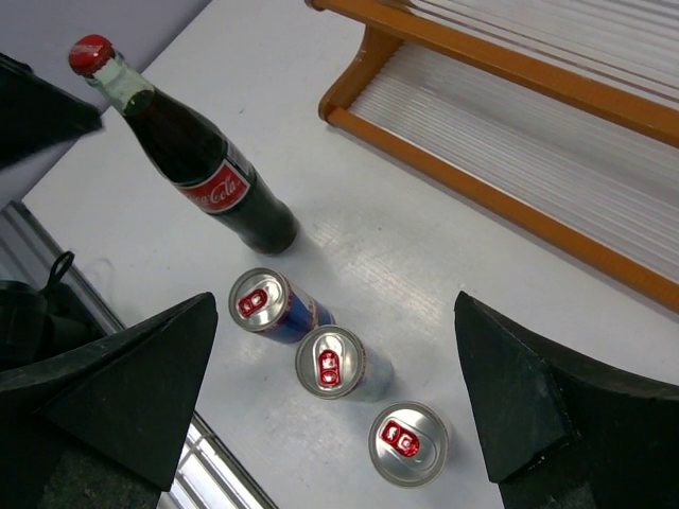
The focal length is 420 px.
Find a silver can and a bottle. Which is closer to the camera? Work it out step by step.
Silver can: pixel (408, 442), depth ≈ 26.5 cm
Bottle: pixel (185, 145), depth ≈ 31.3 cm
Comparison: 26.5 < 31.3
Closer: silver can
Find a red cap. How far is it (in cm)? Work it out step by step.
Location: (88, 55)
Opposite edges: (73, 70), (105, 38)
Apparent span = sqrt((105 - 73)^2 + (70 - 38)^2) = 45 px
Actual span ≈ 2.7 cm
Distance = focal length * actual span / apparent span = 420 * 2.7 / 45 = 25.2 cm
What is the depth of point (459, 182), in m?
0.441
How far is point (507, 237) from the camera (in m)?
0.429
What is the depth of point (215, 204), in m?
0.367
